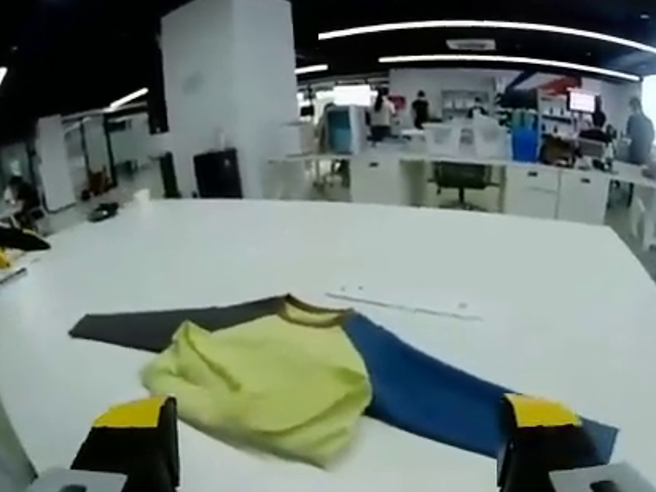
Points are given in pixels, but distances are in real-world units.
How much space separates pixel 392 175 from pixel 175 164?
7.680 ft

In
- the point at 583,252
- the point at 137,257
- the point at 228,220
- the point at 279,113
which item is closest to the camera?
the point at 583,252

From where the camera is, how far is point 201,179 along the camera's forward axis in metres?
2.871

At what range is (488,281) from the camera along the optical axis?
62.0 centimetres

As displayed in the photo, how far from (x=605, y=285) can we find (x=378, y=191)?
2.033 meters

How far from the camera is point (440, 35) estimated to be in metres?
4.942

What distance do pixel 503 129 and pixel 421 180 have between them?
922 mm

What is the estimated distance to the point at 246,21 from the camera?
2594 mm

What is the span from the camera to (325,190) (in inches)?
139.34

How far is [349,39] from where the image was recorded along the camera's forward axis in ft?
17.629

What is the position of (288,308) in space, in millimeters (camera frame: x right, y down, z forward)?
(-70, 110, 591)

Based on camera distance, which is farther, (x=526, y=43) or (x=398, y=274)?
(x=526, y=43)

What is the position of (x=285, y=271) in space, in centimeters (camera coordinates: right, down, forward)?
(-9.3, 5.6, 74.2)

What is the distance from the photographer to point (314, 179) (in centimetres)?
355.3

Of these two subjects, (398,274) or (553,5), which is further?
(553,5)

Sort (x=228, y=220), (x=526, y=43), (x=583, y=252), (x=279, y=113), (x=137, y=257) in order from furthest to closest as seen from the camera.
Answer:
1. (x=526, y=43)
2. (x=279, y=113)
3. (x=228, y=220)
4. (x=137, y=257)
5. (x=583, y=252)

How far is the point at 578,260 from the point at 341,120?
2.140 m

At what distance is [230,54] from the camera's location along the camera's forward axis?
8.511 ft

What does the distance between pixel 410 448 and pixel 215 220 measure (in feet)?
3.411

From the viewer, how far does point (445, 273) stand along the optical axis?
673mm

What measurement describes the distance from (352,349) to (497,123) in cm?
223.6

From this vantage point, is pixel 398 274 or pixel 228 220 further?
pixel 228 220

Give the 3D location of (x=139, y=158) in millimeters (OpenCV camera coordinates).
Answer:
(-3521, -1646, 5449)
